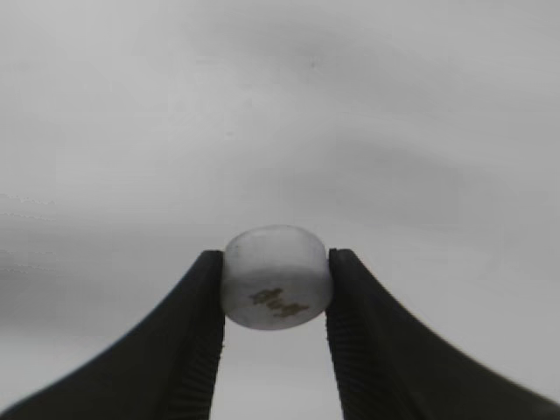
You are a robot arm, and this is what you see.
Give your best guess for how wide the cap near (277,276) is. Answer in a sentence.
Width-wise, the cap near (277,276) comes in at 2.6 centimetres.
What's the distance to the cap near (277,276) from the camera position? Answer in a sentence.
From where the picture was taken, the cap near (277,276) is about 9.9 centimetres away.
